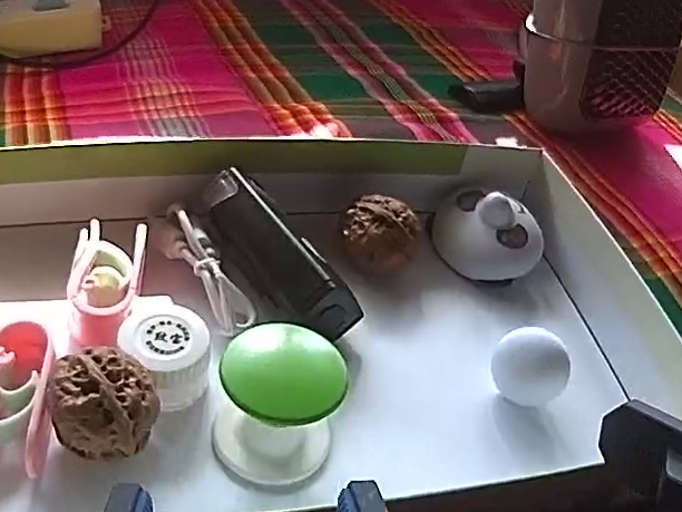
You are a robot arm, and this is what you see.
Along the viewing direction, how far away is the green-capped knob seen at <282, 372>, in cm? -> 17.2
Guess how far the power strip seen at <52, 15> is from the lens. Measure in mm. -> 353
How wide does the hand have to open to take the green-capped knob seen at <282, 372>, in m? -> 0.033
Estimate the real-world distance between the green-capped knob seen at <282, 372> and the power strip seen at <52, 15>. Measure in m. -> 0.287
